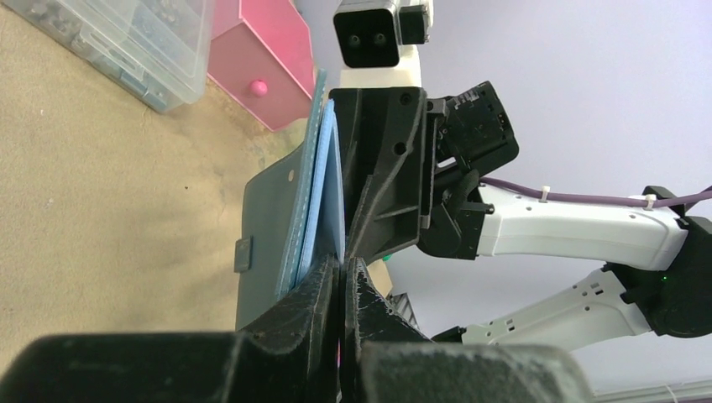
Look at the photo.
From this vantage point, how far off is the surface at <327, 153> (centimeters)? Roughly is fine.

14 centimeters or so.

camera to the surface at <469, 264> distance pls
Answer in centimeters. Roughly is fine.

77 centimeters from the camera.

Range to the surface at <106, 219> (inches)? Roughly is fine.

Roughly 9 inches from the viewpoint.

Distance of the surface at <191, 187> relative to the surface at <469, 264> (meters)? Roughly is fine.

Just about 0.61 meters.

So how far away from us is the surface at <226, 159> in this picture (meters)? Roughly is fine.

Around 0.37 meters.

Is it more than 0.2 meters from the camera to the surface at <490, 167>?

Yes.

